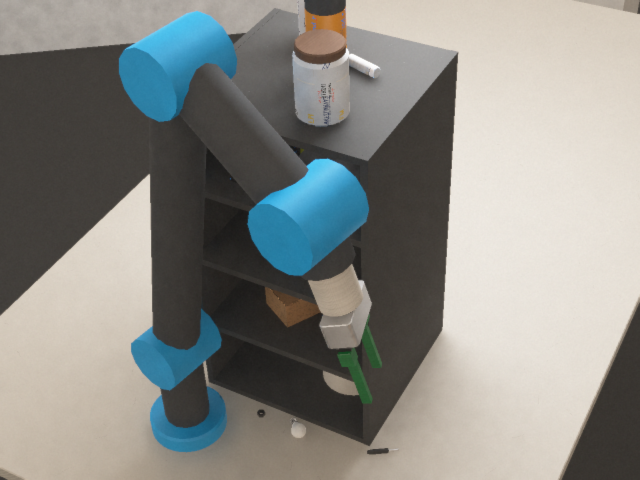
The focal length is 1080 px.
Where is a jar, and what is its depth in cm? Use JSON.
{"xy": [321, 77], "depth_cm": 147.7}
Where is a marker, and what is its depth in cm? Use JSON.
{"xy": [363, 66], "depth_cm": 162.8}
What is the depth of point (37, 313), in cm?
214.7
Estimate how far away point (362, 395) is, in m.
1.440
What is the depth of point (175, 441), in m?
1.851
